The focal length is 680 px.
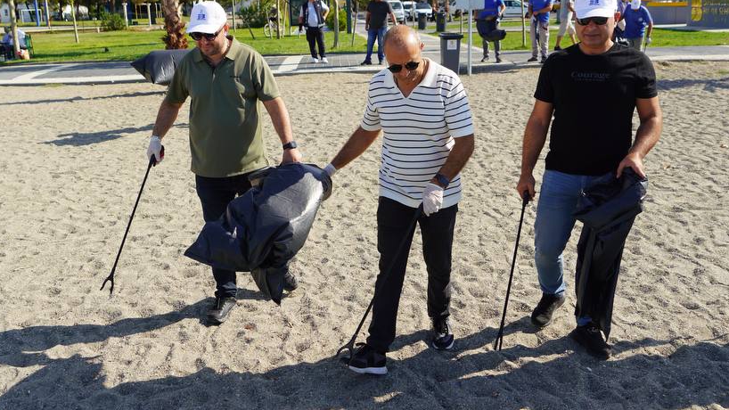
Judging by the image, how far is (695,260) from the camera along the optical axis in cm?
511

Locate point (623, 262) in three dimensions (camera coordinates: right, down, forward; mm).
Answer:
(1921, 423, 5127)

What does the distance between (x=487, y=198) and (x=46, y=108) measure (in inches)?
374

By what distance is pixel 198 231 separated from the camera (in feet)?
19.5

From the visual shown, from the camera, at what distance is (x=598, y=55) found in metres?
3.40

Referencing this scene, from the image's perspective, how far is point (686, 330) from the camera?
4.12 m

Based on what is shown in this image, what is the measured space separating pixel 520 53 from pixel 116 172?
14.4m

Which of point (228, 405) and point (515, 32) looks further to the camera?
point (515, 32)

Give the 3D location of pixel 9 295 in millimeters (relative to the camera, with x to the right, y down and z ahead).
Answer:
(-2503, 636, 4779)

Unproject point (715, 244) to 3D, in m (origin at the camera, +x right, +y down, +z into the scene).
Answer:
(2.73, 0.30, 5.39)

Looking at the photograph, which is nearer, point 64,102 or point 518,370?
point 518,370

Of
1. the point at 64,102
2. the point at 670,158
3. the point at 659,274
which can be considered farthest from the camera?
the point at 64,102

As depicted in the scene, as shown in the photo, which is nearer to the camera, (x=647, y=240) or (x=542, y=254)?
(x=542, y=254)

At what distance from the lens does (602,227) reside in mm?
3462

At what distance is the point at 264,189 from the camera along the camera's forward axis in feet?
11.4

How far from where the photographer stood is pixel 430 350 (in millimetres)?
4006

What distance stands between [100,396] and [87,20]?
7402 cm

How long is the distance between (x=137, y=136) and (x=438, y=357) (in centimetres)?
730

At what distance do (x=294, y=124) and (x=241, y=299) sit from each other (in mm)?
6033

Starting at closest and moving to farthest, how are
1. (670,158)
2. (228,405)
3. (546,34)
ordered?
(228,405) → (670,158) → (546,34)

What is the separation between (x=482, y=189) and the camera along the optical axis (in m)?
7.04

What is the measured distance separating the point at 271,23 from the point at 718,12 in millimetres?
22001

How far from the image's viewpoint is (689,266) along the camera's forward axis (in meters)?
5.03
